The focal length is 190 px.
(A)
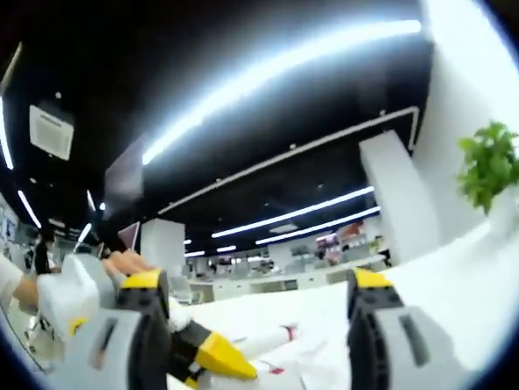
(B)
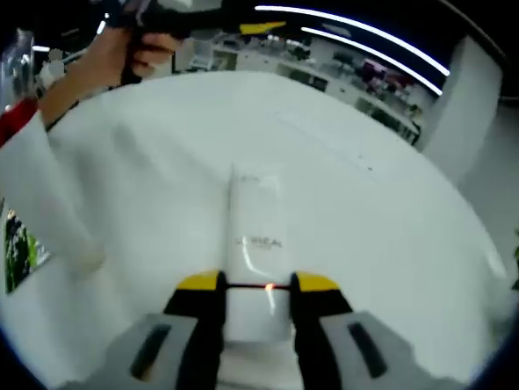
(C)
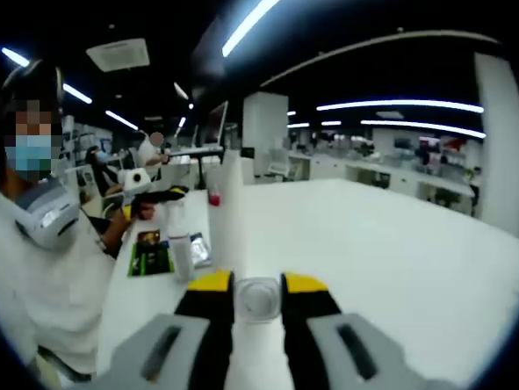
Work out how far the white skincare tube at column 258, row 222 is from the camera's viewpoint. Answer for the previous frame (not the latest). ~0.4 feet
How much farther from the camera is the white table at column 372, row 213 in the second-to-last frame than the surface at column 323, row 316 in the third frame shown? 0.5 feet
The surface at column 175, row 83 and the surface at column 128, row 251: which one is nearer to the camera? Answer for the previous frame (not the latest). the surface at column 128, row 251
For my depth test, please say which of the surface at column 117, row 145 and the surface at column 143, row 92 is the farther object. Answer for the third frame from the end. the surface at column 117, row 145
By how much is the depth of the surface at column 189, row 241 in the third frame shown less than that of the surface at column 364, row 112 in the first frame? 6.9 feet
